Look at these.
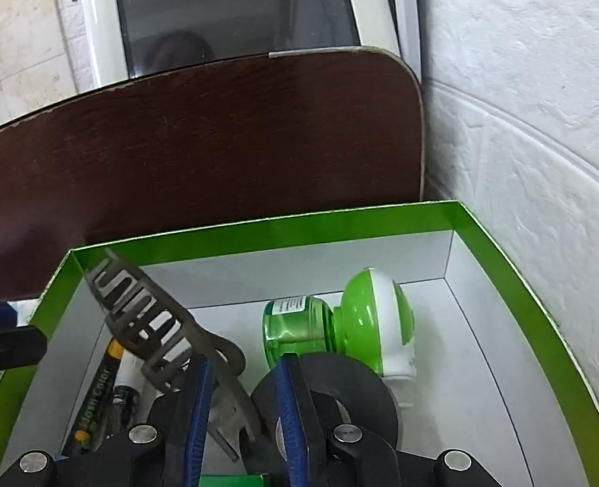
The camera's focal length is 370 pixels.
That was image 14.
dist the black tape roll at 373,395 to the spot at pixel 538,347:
9.1 cm
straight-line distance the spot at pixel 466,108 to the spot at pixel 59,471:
25.6 cm
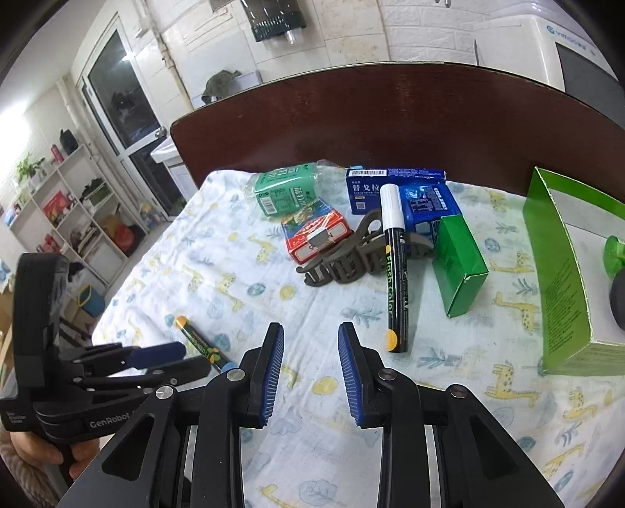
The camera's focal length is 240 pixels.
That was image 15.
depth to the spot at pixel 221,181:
41.9 cm
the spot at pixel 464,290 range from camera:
14.4 cm
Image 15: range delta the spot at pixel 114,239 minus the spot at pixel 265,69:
100.5 cm
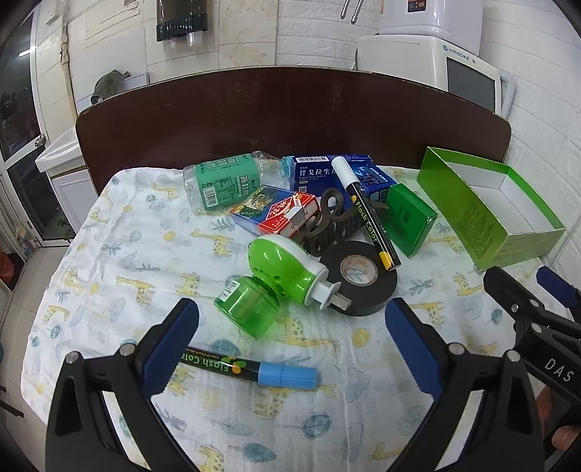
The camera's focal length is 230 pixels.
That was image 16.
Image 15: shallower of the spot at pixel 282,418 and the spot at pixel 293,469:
The spot at pixel 293,469
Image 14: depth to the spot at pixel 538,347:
15.1 cm
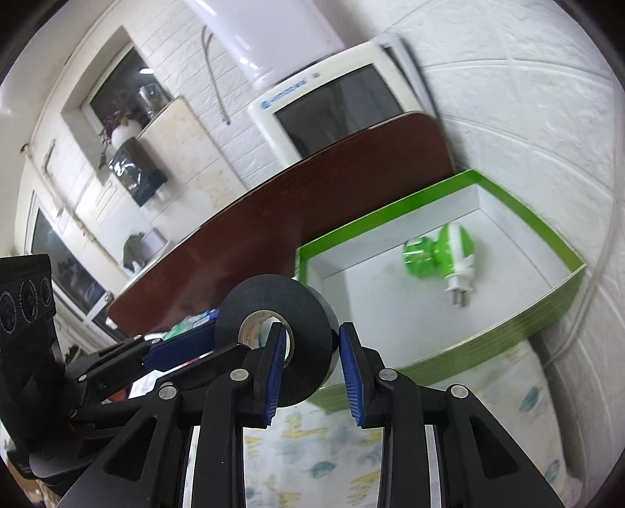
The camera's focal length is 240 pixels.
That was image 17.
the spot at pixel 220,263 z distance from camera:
37.2 cm
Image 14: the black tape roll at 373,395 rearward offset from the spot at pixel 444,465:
7.9 cm
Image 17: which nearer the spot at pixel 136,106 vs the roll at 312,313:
The roll at 312,313
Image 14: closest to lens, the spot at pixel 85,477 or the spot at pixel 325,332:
The spot at pixel 85,477
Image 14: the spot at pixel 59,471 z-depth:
5.6 cm
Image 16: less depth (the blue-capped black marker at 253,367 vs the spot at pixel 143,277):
The blue-capped black marker at 253,367
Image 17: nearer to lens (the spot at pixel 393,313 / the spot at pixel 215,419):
The spot at pixel 215,419
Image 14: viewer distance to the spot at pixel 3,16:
48.3 cm
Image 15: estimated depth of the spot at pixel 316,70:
21.5 cm
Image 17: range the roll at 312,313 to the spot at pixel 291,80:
31.4 cm
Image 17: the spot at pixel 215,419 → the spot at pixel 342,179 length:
28.5 cm
